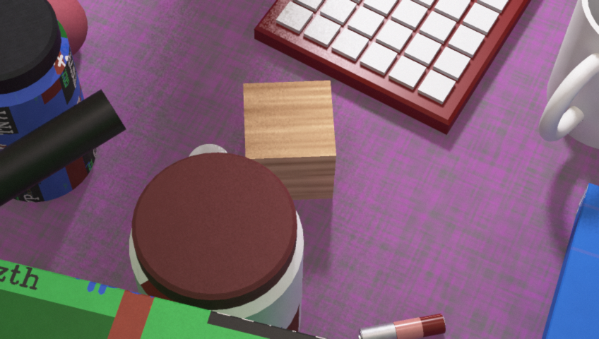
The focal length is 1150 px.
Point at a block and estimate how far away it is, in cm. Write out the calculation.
Pixel: (292, 134)
Edge pixels: (245, 142), (334, 139)
Size in pixels = sqrt((334 - 245)^2 + (142 - 139)^2) = 89 px
Physical size ≈ 4.7 cm
Distance from the camera = focal length * physical size / size in pixels = 1150 * 4.7 / 89 = 60.7 cm
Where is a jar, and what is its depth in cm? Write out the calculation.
Pixel: (220, 239)
Edge pixels: (134, 211), (303, 252)
Size in pixels = sqrt((303 - 134)^2 + (252 - 211)^2) = 174 px
Physical size ≈ 7.8 cm
Distance from the camera = focal length * physical size / size in pixels = 1150 * 7.8 / 174 = 51.6 cm
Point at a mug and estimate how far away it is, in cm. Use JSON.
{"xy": [587, 71], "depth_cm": 58.8}
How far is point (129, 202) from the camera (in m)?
0.637
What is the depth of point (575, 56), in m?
0.618
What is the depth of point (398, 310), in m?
0.607
